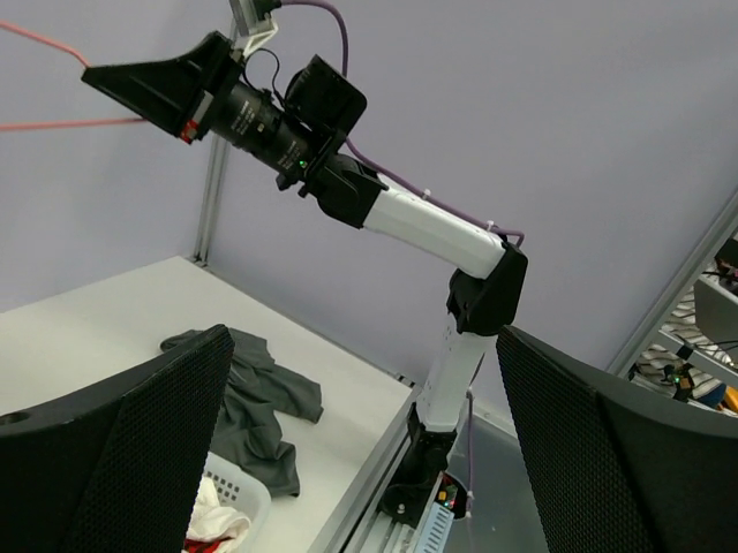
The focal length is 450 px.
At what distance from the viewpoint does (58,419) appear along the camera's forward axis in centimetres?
7.3

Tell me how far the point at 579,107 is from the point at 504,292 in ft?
1.430

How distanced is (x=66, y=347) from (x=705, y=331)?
1299 mm

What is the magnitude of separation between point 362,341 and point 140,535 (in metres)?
1.047

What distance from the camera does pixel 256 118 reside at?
430 mm

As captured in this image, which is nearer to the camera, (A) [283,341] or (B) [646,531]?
(B) [646,531]

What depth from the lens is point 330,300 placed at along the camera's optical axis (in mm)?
1134

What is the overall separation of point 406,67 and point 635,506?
3.052 ft

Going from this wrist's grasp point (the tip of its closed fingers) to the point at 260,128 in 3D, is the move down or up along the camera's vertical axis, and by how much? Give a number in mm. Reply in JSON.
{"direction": "up", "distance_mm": 167}

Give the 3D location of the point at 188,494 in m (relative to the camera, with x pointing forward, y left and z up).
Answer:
(0.116, 0.047, -0.056)

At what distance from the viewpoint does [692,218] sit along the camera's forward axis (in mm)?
768

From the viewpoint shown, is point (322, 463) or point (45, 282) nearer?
point (322, 463)

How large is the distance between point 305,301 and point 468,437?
52.2cm

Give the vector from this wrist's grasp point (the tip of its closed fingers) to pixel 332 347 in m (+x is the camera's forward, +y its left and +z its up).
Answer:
(0.905, 0.087, -0.137)

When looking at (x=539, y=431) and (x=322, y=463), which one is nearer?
(x=539, y=431)

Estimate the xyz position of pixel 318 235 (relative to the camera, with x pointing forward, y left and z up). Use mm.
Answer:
(1089, 126, 109)

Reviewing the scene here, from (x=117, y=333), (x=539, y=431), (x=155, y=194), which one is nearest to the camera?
(x=539, y=431)

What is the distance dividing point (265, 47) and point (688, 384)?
1.263m

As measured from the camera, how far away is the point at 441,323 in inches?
40.47

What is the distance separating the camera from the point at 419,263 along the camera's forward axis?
39.50 inches

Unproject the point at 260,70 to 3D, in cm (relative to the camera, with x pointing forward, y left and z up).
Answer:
(100.3, 24.9, 47.2)

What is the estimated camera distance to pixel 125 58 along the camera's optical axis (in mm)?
800

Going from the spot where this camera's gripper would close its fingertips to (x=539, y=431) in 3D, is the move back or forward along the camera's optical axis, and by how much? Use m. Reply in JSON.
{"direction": "back", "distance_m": 0.033}

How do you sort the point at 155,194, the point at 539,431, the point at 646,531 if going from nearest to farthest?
the point at 646,531 < the point at 539,431 < the point at 155,194

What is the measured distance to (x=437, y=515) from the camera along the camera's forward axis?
0.740 m

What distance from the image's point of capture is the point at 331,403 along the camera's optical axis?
2.922 ft

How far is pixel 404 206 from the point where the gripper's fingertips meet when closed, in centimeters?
37.0
